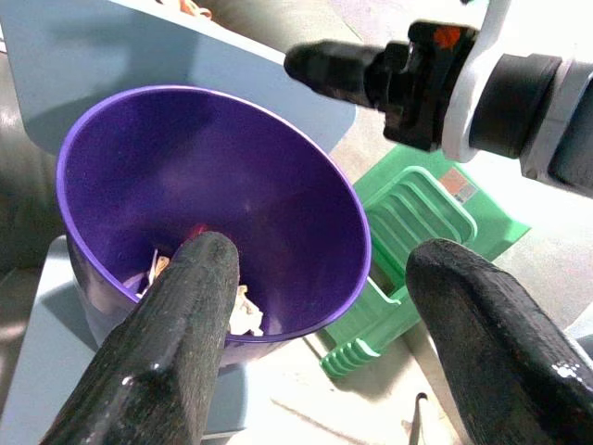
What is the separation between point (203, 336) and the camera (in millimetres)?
68

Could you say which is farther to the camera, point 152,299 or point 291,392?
point 291,392

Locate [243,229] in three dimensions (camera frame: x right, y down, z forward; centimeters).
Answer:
(-8.0, 1.0, 52.4)

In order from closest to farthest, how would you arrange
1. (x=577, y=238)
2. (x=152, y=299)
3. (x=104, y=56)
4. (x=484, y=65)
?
(x=152, y=299)
(x=484, y=65)
(x=104, y=56)
(x=577, y=238)

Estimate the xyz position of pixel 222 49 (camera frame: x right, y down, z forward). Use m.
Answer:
(-0.083, -0.184, 0.397)

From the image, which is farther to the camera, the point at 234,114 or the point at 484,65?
the point at 234,114

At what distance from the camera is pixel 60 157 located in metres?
0.270

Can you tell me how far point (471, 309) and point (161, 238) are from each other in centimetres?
50.2

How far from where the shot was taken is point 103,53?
1.184 feet

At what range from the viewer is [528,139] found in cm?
15.0

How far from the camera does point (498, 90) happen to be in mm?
150

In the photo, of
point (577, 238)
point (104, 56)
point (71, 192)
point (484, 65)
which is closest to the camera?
point (484, 65)

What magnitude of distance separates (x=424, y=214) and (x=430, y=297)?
693mm

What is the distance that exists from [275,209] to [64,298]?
0.298m

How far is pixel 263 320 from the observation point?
1.633ft

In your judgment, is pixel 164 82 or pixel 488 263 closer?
pixel 488 263

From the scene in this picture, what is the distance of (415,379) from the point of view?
3.143ft

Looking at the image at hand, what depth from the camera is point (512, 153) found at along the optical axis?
155mm

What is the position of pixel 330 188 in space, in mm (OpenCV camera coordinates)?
(35, -40, 437)

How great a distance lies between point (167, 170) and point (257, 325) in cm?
23.0

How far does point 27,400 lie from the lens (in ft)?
1.342

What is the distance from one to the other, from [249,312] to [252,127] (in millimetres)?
243
